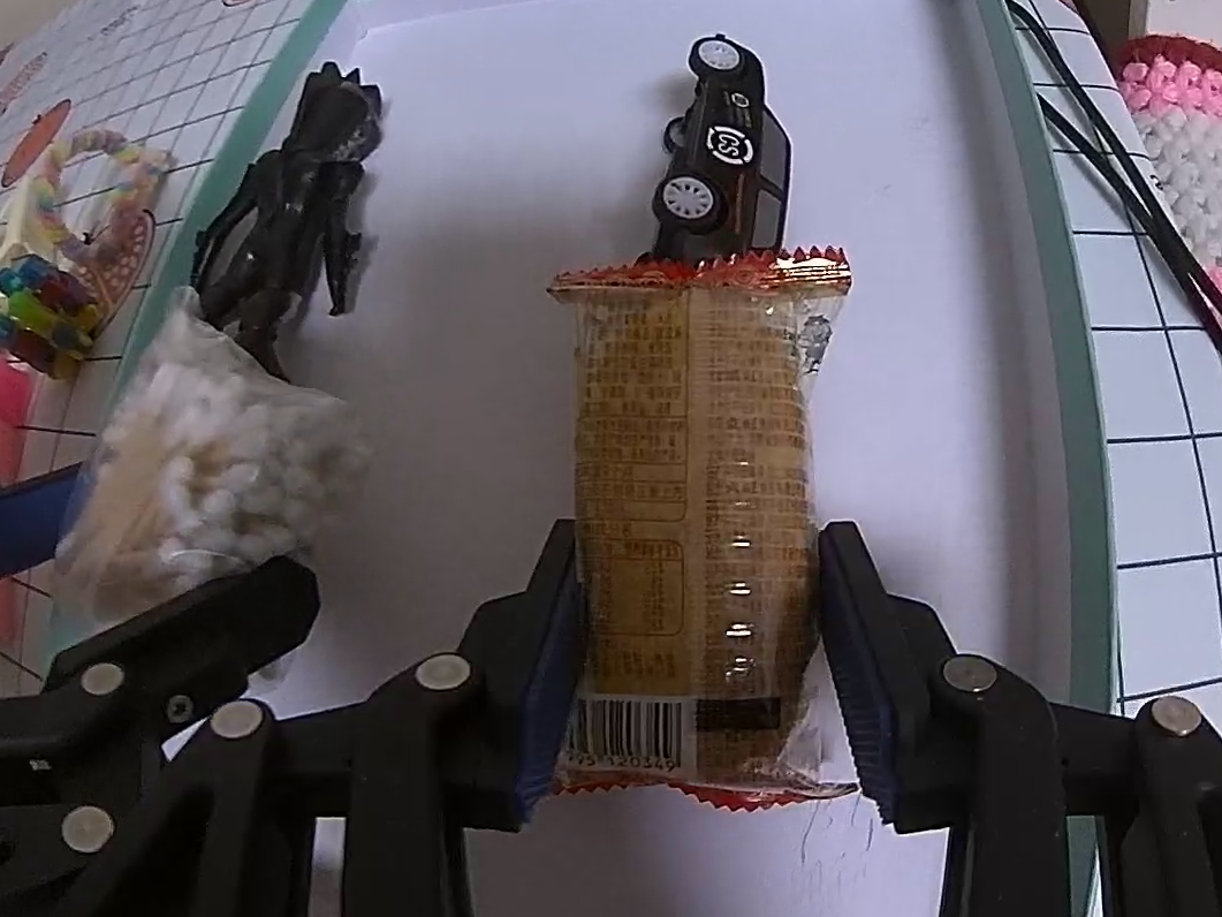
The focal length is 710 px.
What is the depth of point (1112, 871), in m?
0.052
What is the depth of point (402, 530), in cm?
14.6
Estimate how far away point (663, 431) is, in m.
0.110
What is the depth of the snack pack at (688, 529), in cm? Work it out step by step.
Actual span: about 3.7 cm
Edges: (577, 531), (814, 528)
Span in the image = sqrt((814 - 577)^2 + (531 - 528)^2) = 237 px
Depth = focal length * actual span / span in the image = 710 * 3.7 / 237 = 11.1 cm
